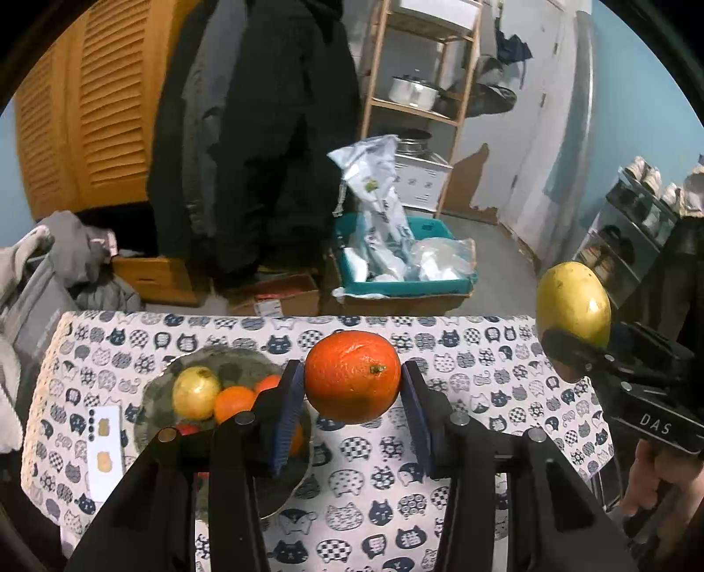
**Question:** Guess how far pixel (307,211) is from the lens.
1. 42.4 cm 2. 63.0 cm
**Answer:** 2

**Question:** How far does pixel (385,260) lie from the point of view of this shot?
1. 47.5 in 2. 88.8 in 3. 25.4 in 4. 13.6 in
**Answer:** 3

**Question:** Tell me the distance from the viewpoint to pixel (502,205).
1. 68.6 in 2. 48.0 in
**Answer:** 1

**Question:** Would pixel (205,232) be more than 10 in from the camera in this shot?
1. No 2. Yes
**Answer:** 2

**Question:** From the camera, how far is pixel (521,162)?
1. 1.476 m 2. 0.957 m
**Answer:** 1

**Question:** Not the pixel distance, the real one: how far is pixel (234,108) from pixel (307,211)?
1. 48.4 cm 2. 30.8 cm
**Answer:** 2

